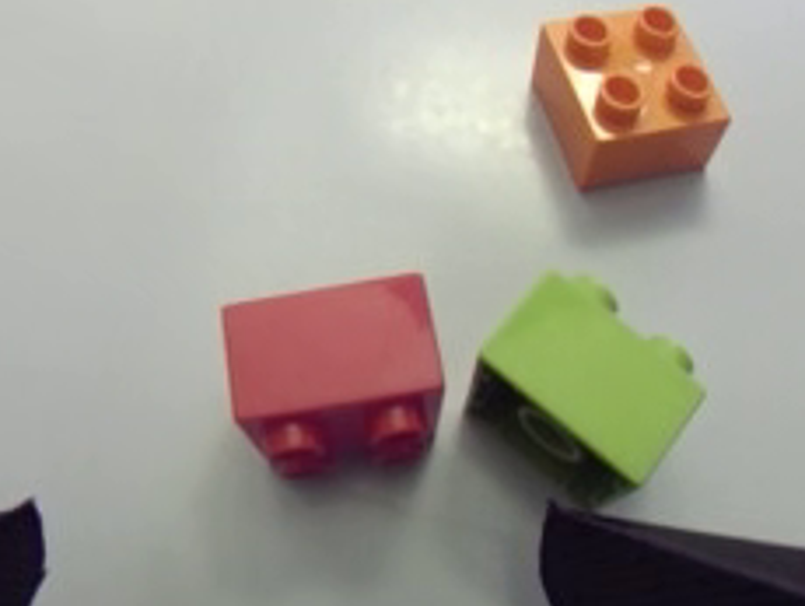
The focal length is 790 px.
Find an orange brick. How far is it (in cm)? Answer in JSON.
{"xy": [635, 96], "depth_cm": 13.9}
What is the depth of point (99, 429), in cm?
15.2
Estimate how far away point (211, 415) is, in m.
0.150
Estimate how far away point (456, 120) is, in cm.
16.7
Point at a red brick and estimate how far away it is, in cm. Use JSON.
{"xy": [337, 373], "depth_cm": 11.7}
